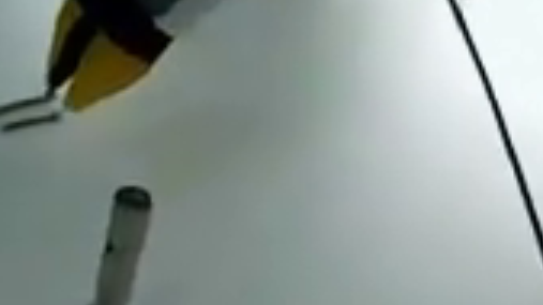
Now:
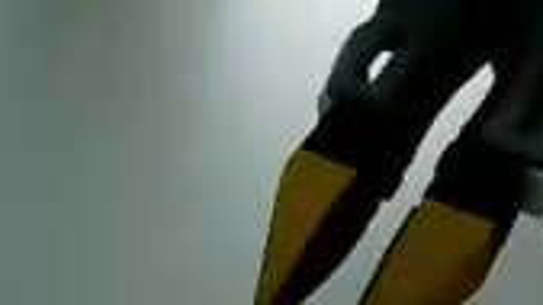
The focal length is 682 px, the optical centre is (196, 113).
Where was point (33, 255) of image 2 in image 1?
[132, 123]
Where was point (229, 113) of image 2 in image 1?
[336, 75]
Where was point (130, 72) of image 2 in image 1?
[256, 33]
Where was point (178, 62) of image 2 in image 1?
[301, 35]
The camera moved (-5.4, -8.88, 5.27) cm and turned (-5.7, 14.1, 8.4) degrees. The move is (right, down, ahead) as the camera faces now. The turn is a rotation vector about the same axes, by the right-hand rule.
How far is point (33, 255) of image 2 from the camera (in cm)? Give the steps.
In image 1: (132, 123)
Lens distortion: too large to triangulate
Depth ~ 31.9 cm
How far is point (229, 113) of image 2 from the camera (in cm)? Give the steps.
In image 1: (336, 75)
Lens distortion: small
Corrected for the turn = (336, 75) rotated by (5.7, -14.1, -8.4) degrees = (155, 0)
Parallax in y = 0 - 113 = -113 px
Pixels from centre = 0 - 113 = -113 px
Depth = (focal length * move down - pixels from centre * move ahead) / parallax = (682 * (-8.88) - (-113) * 5.27) / (-113) = (-6056.16 - (-595.51)) / (-113) = -5460.65 / (-113) = 48.3 cm
